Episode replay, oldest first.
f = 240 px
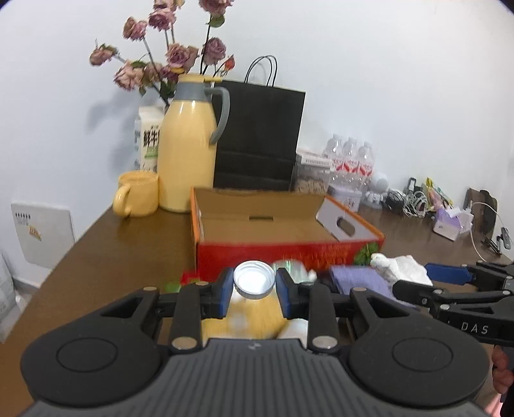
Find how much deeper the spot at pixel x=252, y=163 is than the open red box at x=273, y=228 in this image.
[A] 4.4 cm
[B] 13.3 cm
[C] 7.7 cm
B
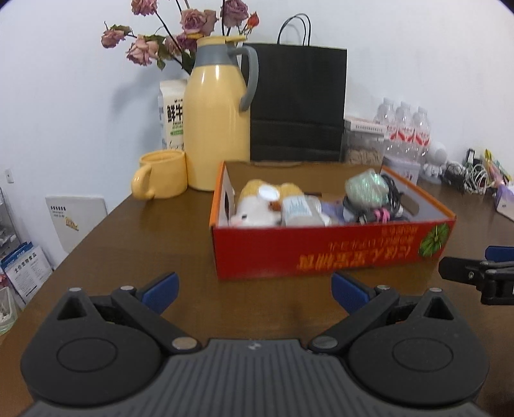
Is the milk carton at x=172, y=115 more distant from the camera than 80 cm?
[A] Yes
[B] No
B
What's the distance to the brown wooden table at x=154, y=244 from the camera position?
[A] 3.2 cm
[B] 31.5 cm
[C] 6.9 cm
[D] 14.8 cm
B
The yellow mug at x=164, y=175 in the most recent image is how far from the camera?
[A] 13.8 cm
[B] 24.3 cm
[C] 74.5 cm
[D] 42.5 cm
D
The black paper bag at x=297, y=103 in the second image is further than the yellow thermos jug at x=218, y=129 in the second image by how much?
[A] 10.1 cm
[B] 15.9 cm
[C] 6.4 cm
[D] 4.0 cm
A
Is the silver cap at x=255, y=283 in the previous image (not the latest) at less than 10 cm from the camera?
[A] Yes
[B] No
B
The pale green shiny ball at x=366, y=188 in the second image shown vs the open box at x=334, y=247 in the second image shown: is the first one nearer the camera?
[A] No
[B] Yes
A
